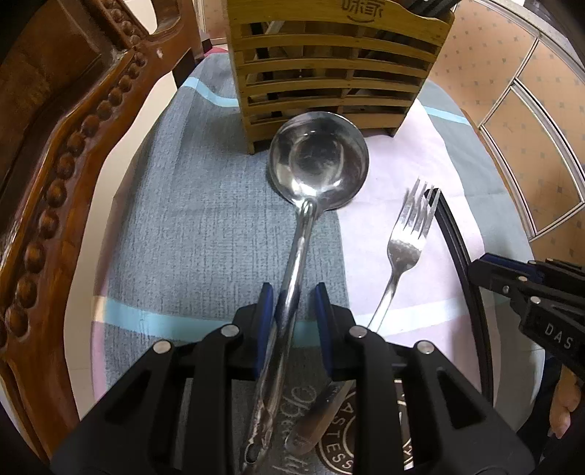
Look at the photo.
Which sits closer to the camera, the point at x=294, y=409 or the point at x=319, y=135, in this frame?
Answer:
the point at x=294, y=409
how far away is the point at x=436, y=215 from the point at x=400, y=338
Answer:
0.098 m
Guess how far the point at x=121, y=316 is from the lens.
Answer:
0.095 m
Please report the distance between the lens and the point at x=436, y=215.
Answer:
0.151 m
